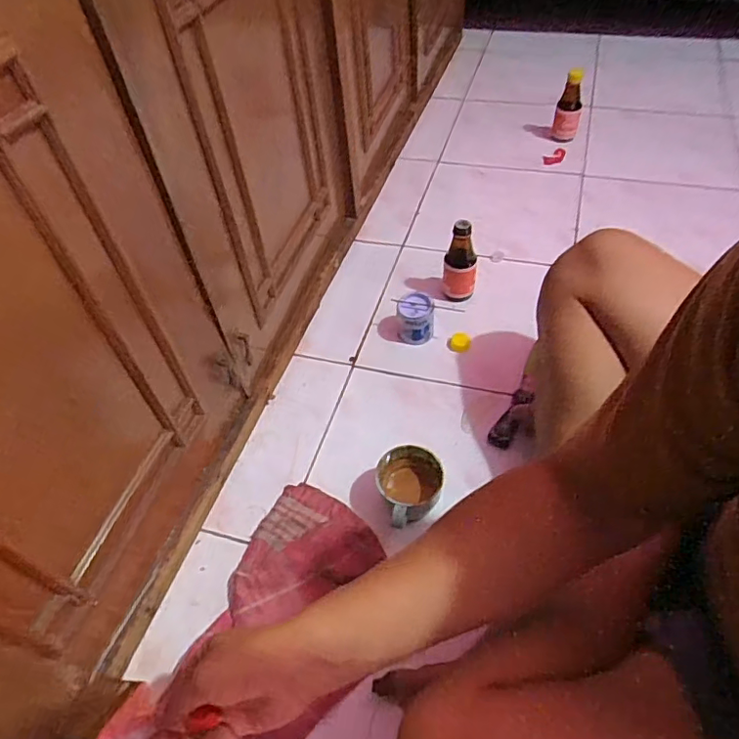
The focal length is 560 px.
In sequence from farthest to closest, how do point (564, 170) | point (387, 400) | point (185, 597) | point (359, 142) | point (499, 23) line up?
point (499, 23) → point (564, 170) → point (359, 142) → point (387, 400) → point (185, 597)

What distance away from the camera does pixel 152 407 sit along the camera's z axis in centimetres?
58.0

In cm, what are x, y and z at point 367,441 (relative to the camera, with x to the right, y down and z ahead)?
(-0.3, 10.0, 76.9)

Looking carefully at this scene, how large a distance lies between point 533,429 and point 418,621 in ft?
1.215

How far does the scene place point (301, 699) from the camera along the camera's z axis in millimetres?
412

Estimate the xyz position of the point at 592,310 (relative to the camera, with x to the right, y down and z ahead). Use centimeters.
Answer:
(25.7, -6.8, 63.9)

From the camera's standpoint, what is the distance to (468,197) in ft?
3.690

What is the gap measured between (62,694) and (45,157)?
47.7 cm

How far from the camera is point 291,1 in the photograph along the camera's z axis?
28.13 inches

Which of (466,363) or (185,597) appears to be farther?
(466,363)

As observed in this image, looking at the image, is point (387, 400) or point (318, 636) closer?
point (318, 636)

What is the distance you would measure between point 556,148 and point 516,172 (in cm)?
12.0

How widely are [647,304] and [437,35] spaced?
1075mm

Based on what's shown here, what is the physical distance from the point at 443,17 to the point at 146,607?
137.4cm

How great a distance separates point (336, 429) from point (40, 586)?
400mm

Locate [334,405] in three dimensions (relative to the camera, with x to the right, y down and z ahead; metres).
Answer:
(-0.051, 0.052, 0.810)

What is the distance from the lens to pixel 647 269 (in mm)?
636

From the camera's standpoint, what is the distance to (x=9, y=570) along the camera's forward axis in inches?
17.47

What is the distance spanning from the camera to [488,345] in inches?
34.43

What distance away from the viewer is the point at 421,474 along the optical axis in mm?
682

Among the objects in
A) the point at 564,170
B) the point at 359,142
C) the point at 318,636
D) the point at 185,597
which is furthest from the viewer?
the point at 564,170

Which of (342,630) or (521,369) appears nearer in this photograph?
(342,630)

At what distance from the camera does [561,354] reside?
680 millimetres
